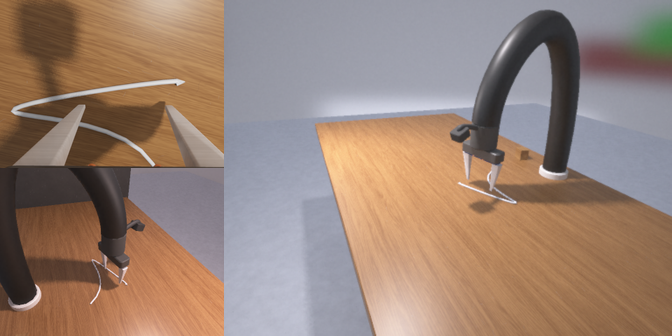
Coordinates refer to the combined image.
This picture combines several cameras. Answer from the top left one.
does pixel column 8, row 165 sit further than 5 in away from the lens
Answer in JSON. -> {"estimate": true}
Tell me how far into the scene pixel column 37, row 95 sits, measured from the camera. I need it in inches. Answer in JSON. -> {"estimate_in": 7.7}
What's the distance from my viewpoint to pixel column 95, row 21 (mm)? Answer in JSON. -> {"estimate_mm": 163}
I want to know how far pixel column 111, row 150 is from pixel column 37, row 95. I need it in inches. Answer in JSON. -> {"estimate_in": 4.2}
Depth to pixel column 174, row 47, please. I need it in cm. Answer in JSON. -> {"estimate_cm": 16.8}
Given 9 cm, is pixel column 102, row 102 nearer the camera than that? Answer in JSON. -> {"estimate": false}
